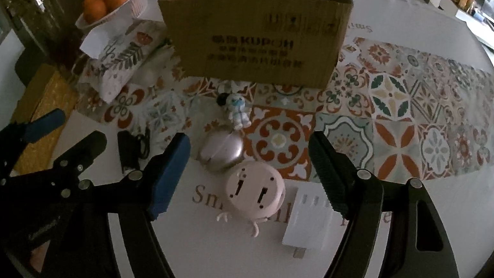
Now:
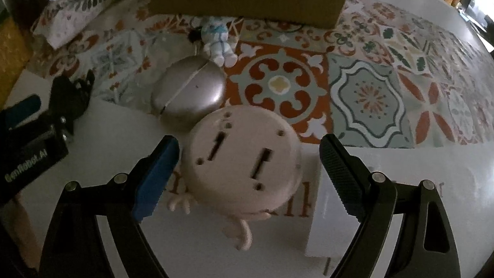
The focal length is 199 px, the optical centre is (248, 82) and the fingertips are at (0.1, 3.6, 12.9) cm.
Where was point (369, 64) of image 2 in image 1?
[350, 118]
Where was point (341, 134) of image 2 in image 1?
[315, 174]
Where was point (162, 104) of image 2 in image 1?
[206, 158]
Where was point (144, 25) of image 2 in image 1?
[181, 86]
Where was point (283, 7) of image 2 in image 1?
[285, 77]
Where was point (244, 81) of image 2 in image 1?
[256, 138]
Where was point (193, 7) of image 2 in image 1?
[218, 74]
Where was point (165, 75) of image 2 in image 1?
[206, 140]
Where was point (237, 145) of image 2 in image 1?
[249, 186]
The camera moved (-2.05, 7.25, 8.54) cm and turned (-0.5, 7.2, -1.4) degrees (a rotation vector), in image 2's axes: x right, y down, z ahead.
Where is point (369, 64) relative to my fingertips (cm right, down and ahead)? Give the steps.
In image 1: (350, 118)
Lens distortion: too large to triangulate
Depth ≈ 18.9 cm
Right of the camera ≈ 13.3 cm
Down from the camera ≈ -2.0 cm
From the fingertips = (right, down, depth) − fingertips = (13.3, -2.0, 18.9) − (0.1, 3.6, 12.9) = (13.2, -5.6, 6.0) cm
Would closing now pinch that exact spot? no
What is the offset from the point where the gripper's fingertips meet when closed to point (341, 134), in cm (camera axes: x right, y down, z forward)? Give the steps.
In image 1: (315, 174)
Lens distortion: significant, but it mostly cancels in the depth
With the camera's turn undone = (315, 174) rotated by (0.5, -7.2, 1.4) degrees = (286, 170)
Shift in x = 286 − 341 = -55 px
Pixels from centre = 286 − 248 = 38 px
Depth = (focal length × move right − pixels from centre × move ahead) ÷ shift = (199 × (-2.05) − 38 × 8.54) ÷ (-55) = (-407.95 − 324.52) ÷ (-55) = -732.47 ÷ (-55) = 13.3 cm
Right of the camera ≈ 6.9 cm
Down from the camera ≈ 3.9 cm
From the fingertips = (right, down, depth) − fingertips = (6.9, 3.9, 13.3) − (0.1, 3.6, 12.9) = (6.8, 0.3, 0.4) cm
Would closing now pinch that exact spot? no
